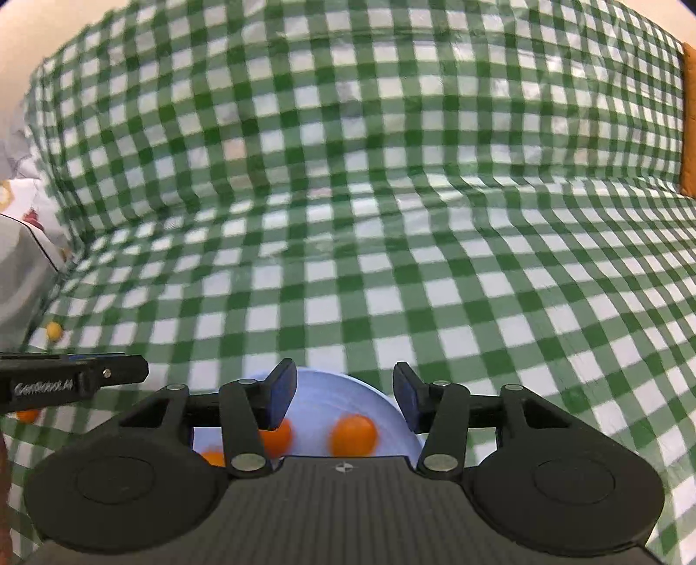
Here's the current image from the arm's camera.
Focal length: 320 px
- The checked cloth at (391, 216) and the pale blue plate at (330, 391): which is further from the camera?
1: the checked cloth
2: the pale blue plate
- 1
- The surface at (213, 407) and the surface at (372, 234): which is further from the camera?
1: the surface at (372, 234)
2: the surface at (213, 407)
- 1
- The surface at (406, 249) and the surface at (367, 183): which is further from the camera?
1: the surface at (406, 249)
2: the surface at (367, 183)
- 2
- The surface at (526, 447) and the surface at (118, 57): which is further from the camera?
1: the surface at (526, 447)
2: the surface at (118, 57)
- 2
